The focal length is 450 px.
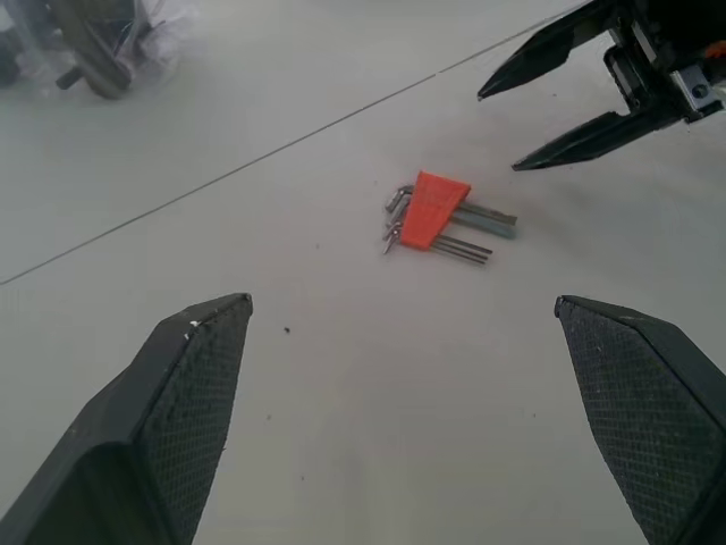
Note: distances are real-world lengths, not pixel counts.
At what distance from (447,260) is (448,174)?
62 mm

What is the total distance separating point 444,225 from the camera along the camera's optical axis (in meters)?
0.222

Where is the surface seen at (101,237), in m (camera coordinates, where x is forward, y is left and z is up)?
(0.228, 0.134, 0.019)

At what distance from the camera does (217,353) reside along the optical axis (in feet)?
0.263

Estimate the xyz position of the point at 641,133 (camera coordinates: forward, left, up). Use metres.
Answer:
(0.206, -0.130, 0.066)

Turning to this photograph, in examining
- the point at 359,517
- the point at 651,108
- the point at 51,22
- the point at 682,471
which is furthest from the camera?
the point at 51,22

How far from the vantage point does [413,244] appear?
0.710 ft

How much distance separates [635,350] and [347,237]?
16.0cm

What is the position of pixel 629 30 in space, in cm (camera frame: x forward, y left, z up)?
(20.7, -12.5, 11.5)

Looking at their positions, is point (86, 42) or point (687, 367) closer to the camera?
point (687, 367)

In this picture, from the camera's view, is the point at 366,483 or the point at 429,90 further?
the point at 429,90

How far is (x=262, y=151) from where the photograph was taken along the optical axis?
26.7cm

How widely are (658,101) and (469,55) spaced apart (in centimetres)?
15.9

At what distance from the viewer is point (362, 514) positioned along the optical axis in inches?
5.37

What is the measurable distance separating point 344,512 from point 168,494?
88 mm

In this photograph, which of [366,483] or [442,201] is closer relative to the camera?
[366,483]

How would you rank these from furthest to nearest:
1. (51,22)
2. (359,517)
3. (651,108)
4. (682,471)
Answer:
(51,22) > (651,108) > (359,517) > (682,471)

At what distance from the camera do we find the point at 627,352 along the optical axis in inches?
2.98

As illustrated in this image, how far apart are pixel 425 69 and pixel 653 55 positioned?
0.153m

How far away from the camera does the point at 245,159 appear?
0.263 meters

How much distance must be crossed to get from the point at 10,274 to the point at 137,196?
2.79 inches

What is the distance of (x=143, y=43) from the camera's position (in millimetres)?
327

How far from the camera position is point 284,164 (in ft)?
0.848
